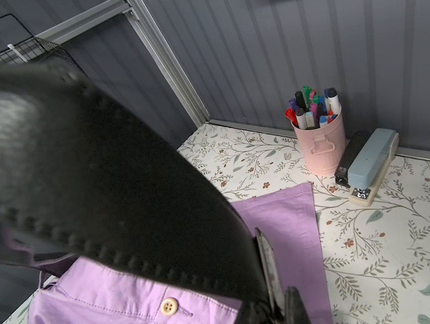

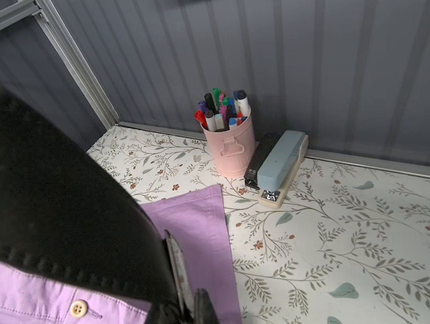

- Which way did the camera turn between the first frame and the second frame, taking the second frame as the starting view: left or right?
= left
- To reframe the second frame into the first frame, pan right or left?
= left
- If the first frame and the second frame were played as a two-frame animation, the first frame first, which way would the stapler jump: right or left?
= left
